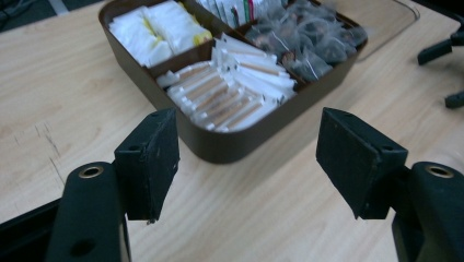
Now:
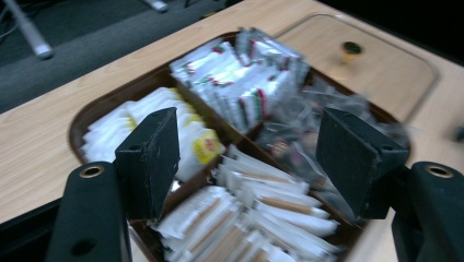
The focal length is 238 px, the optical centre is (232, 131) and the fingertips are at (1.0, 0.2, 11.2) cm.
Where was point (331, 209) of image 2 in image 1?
[292, 74]
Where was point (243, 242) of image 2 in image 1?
[222, 83]
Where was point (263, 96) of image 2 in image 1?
[252, 4]
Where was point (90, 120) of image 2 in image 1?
[115, 13]
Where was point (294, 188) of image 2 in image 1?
[267, 60]
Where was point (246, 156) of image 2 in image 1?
[233, 39]
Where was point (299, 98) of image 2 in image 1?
[281, 10]
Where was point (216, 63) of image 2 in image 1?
out of view
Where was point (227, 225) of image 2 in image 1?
[212, 75]
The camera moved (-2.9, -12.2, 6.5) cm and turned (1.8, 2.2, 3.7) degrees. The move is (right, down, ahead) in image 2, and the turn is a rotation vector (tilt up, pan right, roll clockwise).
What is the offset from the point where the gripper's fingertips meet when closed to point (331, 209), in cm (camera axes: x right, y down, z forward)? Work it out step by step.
Match in image 1: (292, 74)
Lens distortion: small
Without the rotation = (292, 74) rotated by (-1.8, -2.2, -3.7) degrees = (278, 79)
Shift in y = 79 - 209 = -130 px
Pixels from centre = 79 - 131 = -52 px
Depth = (focal length · move down - pixels from centre · move ahead) / shift = (238 · (-12.2) - (-52) · 6.5) / (-130) = (-2903.6 - (-338)) / (-130) = -2565.6 / (-130) = 19.7 cm
Right of the camera = (x - centre x) · depth / focal length = (331 - 232) · 19.7 / 238 = 8.2 cm
Down from the camera = (y - centre y) · depth / focal length = (209 - 131) · 19.7 / 238 = 6.5 cm
From the fingertips = (right, down, depth) - fingertips = (8.2, 6.5, 19.7) - (1.0, 0.2, 11.2) = (7.2, 6.3, 8.5) cm
Is that point where the fingertips would close? no
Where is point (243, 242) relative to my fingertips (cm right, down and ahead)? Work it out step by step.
Match in image 1: (222, 83)
Lens distortion: small
Without the rotation = (222, 83) rotated by (-1.8, -2.2, -3.7) degrees = (210, 92)
Shift in y = 92 - 242 = -150 px
Pixels from centre = 92 - 131 = -39 px
Depth = (focal length · move down - pixels from centre · move ahead) / shift = (238 · (-12.2) - (-39) · 6.5) / (-150) = (-2903.6 - (-253.5)) / (-150) = -2650.1 / (-150) = 17.7 cm
Right of the camera = (x - centre x) · depth / focal length = (243 - 232) · 17.7 / 238 = 0.8 cm
Down from the camera = (y - centre y) · depth / focal length = (242 - 131) · 17.7 / 238 = 8.3 cm
From the fingertips = (right, down, depth) - fingertips = (0.8, 8.3, 17.7) - (1.0, 0.2, 11.2) = (-0.2, 8.1, 6.5) cm
Is that point where the fingertips would close? no
